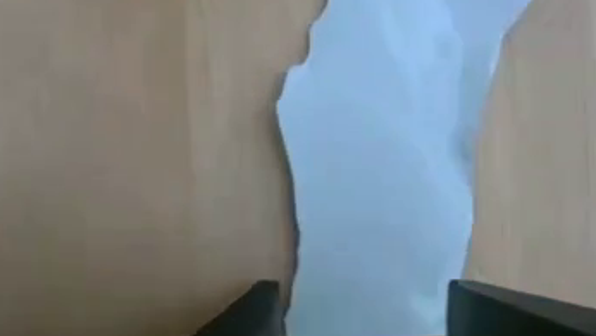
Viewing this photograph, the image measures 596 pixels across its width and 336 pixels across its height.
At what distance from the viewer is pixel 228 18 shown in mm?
111

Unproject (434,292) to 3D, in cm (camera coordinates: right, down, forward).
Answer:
(3.2, 2.9, 12.9)

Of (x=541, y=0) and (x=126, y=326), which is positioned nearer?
(x=126, y=326)

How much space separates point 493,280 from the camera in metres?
0.139

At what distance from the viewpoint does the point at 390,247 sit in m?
0.123

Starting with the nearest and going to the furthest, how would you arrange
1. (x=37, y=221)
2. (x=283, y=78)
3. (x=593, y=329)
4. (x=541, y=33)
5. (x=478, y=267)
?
(x=593, y=329) < (x=37, y=221) < (x=283, y=78) < (x=478, y=267) < (x=541, y=33)

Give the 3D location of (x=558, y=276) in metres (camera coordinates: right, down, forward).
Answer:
(0.073, 0.030, 0.152)

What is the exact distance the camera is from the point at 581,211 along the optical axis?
15.9 centimetres

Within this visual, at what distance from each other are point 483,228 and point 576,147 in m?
0.047

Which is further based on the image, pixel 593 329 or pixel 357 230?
pixel 357 230

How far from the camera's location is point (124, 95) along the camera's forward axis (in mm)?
99

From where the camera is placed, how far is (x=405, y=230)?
0.126 m

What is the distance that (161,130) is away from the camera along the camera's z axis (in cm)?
10.2

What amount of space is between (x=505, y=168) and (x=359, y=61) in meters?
0.051

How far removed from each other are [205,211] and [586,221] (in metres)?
0.116

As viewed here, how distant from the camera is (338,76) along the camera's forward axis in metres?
0.122

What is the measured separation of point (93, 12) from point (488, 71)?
97 millimetres

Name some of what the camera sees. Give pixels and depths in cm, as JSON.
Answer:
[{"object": "white paper scrap", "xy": [393, 118], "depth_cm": 12.8}]
